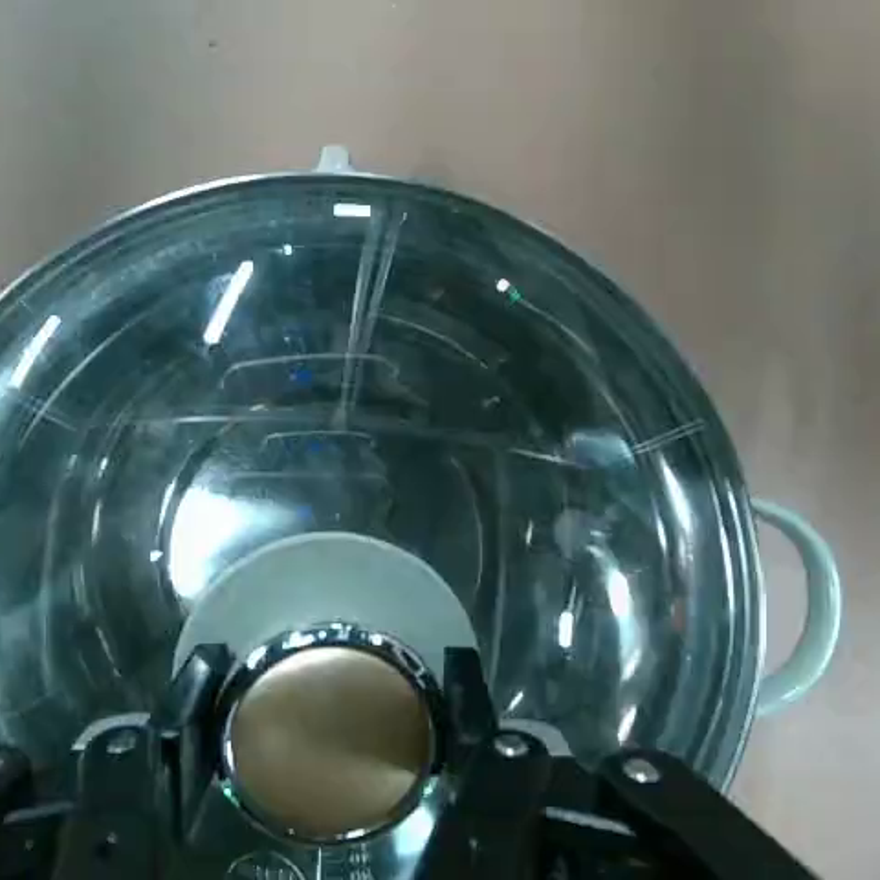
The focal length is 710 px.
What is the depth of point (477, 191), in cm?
31.5
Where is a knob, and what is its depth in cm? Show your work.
Position in the image: (330, 725)
Endpoints: (258, 814), (398, 673)
Apparent size = √((398 - 258)² + (814 - 673)²) = 199 px
Actual size ≈ 3.7 cm
Distance = focal length · actual size / apparent size = 710 · 3.7 / 199 = 13.2 cm
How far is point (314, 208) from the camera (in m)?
0.203
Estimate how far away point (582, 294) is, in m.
0.212
